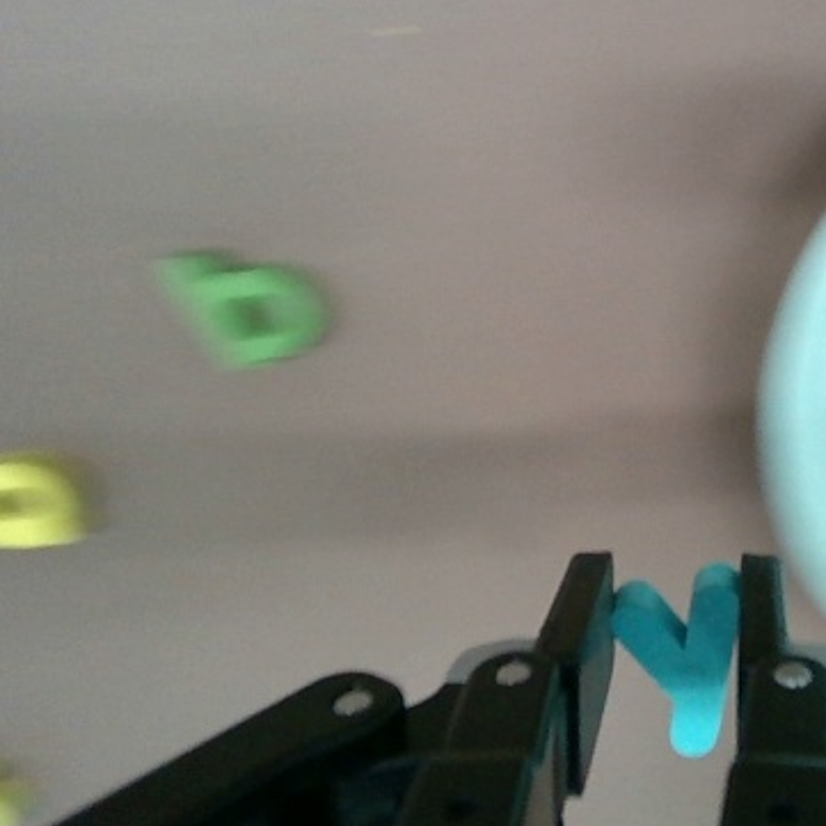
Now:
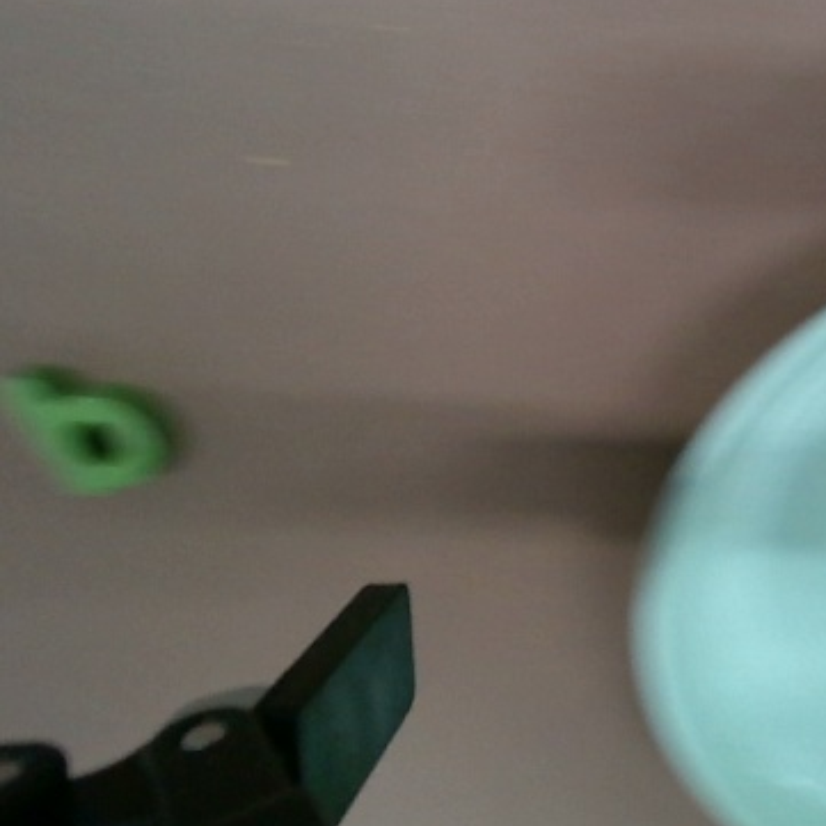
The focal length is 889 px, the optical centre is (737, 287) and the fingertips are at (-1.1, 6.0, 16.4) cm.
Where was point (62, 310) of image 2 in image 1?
[215, 193]
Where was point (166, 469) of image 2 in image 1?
[321, 340]
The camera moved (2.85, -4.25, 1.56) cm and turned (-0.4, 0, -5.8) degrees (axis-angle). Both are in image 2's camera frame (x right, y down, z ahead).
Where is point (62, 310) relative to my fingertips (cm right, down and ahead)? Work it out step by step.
Same point in image 1: (215, 193)
Lens distortion: small
Without the rotation = (215, 193) rotated by (0.4, 0, 5.8) degrees = (227, 134)
Parallax in y = 134 - 310 = -176 px
Pixels from centre = 134 - 287 = -153 px
Depth = (focal length * move down - pixels from centre * move ahead) / parallax = (889 * (-4.25) - (-153) * 1.56) / (-176) = (-3778.25 - (-238.68)) / (-176) = -3539.57 / (-176) = 20.1 cm
Right of the camera ≈ -15.5 cm
Down from the camera ≈ 0.5 cm
Offset = (right, down, depth) - fingertips = (-15.5, 0.5, 20.1) - (-1.1, 6.0, 16.4) = (-14.4, -5.5, 3.7) cm
Between the fingers? no
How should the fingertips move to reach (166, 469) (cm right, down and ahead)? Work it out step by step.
Same point in image 1: (321, 340)
Lens distortion: small
Without the rotation = (321, 340) rotated by (0.4, 0, 5.8) degrees = (318, 291)
Parallax in y = 291 - 469 = -178 px
Pixels from centre = 291 - 287 = 4 px
Depth = (focal length * move down - pixels from centre * move ahead) / parallax = (889 * (-4.25) - 4 * 1.56) / (-178) = (-3778.25 - 6.24) / (-178) = -3784.49 / (-178) = 21.3 cm
Right of the camera ≈ -13.9 cm
Down from the camera ≈ 4.4 cm
Offset = (right, down, depth) - fingertips = (-13.9, 4.4, 21.3) - (-1.1, 6.0, 16.4) = (-12.8, -1.6, 4.9) cm
Between the fingers? no
